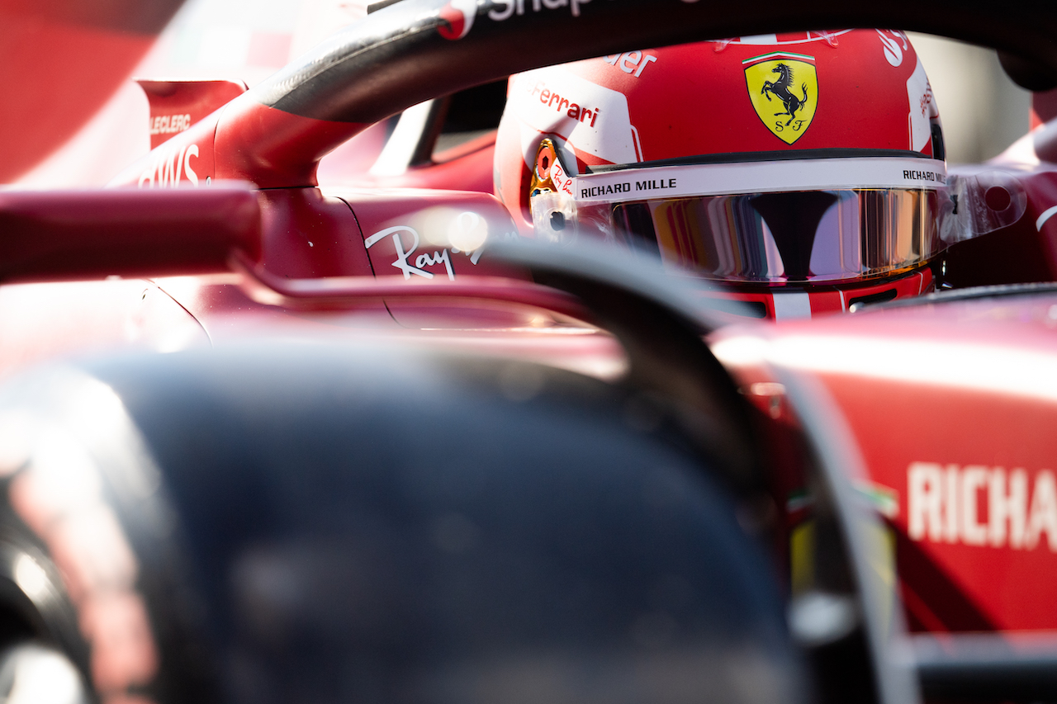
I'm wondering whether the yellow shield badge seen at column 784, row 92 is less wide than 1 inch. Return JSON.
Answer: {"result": false}
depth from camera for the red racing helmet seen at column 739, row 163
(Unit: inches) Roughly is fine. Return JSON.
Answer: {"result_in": 36}
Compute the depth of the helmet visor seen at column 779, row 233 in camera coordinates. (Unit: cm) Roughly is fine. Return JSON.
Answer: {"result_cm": 91}
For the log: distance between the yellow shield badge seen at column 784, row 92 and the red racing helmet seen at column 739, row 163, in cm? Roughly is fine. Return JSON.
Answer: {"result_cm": 7}
